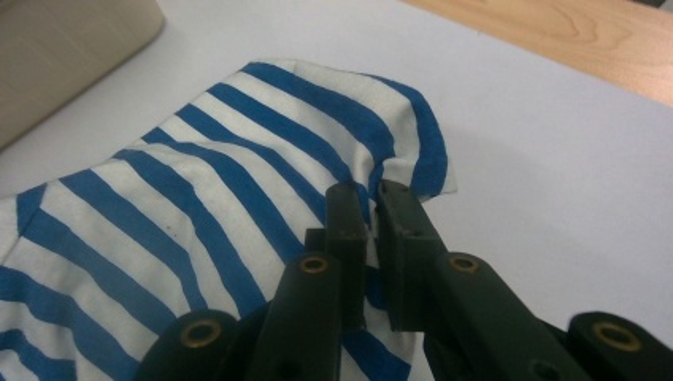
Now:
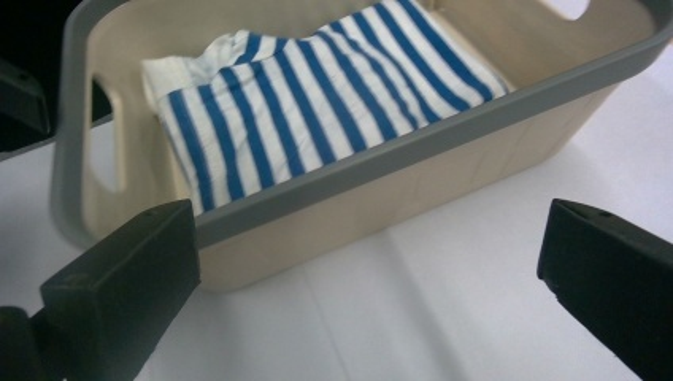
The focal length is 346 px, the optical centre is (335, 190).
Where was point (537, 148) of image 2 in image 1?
[108, 29]
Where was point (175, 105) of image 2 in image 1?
out of view
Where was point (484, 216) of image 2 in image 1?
[107, 93]
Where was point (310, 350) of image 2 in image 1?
out of view
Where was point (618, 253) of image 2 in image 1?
on the gripper
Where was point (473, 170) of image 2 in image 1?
[53, 55]
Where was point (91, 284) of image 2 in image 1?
on the gripper
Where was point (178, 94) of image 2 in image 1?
out of view
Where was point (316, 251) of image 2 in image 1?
out of view
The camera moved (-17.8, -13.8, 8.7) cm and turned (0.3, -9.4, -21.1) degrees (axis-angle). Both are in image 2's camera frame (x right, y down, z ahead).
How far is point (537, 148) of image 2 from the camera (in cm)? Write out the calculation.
Match in image 1: (108, 29)
Lens distortion: small
Corrected for the turn = (108, 29) rotated by (-0.3, 9.4, 21.1) degrees = (246, -13)
Shift in x = 246 - 537 = -291 px
Pixels from centre = 246 - 335 = -89 px
Depth = (focal length * move right - pixels from centre * move ahead) / shift = (346 * (-17.8) - (-89) * 8.7) / (-291) = (-6158.8 - (-774.3)) / (-291) = -5384.5 / (-291) = 18.5 cm
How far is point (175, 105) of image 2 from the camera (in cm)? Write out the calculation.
Match in image 1: out of view, so can't triangulate
Estimated depth ≈ 21.4 cm
